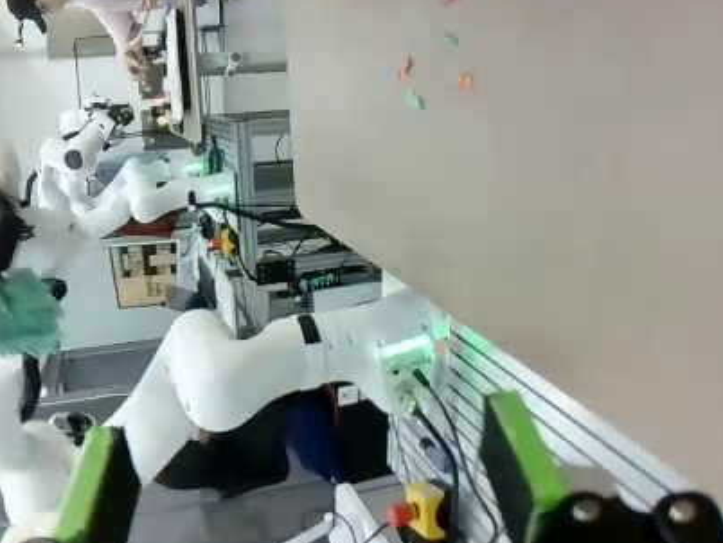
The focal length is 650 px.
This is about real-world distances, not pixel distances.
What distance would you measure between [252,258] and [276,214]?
7.49 inches

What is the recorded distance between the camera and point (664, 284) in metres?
0.373

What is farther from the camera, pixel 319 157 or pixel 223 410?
pixel 319 157

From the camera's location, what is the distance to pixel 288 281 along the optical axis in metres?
2.585

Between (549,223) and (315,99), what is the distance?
0.562 metres

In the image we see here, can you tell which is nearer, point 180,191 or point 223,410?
point 223,410

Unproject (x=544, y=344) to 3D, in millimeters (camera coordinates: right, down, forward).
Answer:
(146, 59, 503)

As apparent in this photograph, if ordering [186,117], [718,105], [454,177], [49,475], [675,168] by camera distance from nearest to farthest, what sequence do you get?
[718,105] < [675,168] < [454,177] < [49,475] < [186,117]

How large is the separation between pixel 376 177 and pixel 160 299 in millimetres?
2787

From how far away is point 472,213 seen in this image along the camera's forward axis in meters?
0.580

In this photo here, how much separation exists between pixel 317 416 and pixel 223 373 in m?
1.762

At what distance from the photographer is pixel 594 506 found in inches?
4.31

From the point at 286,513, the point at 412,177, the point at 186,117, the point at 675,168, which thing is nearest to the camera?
the point at 675,168

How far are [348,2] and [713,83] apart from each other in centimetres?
55.6

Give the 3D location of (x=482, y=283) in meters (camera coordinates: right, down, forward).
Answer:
(0.111, 0.011, 0.582)

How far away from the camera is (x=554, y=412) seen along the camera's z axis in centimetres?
73.5

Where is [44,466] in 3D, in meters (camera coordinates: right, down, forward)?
(-0.454, 0.295, 0.836)

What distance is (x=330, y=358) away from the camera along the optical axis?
3.140 ft

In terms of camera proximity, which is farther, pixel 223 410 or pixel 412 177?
pixel 223 410

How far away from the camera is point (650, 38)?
0.347 meters

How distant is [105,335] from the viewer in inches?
221.20

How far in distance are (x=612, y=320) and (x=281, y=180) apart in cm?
218.8

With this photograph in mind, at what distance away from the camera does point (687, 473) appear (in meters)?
0.366
